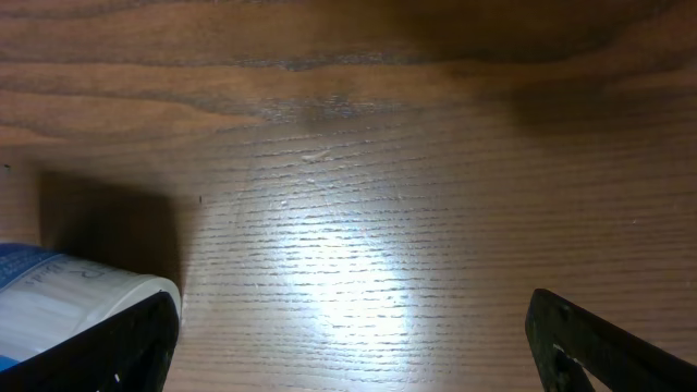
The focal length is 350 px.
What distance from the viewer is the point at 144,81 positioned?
156mm

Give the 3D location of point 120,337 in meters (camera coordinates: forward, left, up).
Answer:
(0.073, 0.047, -0.030)

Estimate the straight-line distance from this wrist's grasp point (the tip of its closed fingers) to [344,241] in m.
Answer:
0.075

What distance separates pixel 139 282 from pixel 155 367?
0.079 m

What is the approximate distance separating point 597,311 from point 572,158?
0.078m

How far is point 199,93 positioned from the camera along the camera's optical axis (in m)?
0.154

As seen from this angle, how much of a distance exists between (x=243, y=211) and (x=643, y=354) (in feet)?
0.492

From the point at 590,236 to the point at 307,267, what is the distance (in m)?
0.130

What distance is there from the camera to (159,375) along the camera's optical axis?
88 millimetres

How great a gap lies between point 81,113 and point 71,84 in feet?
0.043

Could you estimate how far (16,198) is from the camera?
18.3cm

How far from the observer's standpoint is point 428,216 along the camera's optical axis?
0.160m

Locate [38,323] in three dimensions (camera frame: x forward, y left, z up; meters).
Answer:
(0.129, 0.113, -0.048)

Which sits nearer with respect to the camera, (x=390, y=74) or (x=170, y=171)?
(x=390, y=74)

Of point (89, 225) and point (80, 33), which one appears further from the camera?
point (89, 225)

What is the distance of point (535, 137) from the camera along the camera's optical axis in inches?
5.68

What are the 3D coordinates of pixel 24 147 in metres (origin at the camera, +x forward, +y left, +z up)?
(0.173, 0.159, 0.023)

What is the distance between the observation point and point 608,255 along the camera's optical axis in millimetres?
156

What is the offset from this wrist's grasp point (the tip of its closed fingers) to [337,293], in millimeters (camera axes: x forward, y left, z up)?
(84, 4, -15)

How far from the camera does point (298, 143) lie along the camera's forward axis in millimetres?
157

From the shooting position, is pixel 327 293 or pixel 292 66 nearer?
pixel 292 66

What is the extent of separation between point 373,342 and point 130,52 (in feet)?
0.591

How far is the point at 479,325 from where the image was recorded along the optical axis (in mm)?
175

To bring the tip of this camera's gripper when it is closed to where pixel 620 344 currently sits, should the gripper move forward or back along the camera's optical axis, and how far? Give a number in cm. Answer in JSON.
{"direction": "back", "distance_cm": 3.0}

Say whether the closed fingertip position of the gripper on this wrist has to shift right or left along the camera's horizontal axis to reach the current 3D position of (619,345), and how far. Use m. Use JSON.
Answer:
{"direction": "right", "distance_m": 0.051}
